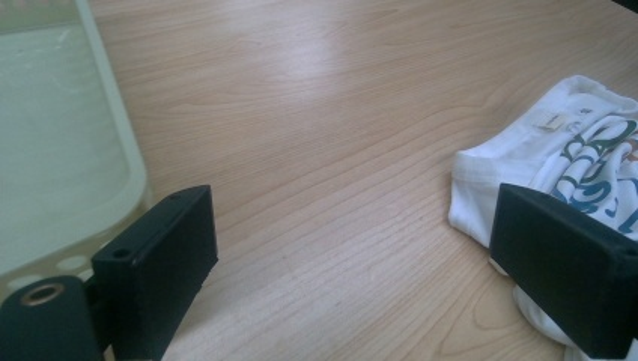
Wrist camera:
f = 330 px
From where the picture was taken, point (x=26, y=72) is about twenty-six centimetres away.
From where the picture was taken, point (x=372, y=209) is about twenty-two centimetres away.
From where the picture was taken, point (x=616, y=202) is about nineteen centimetres away.
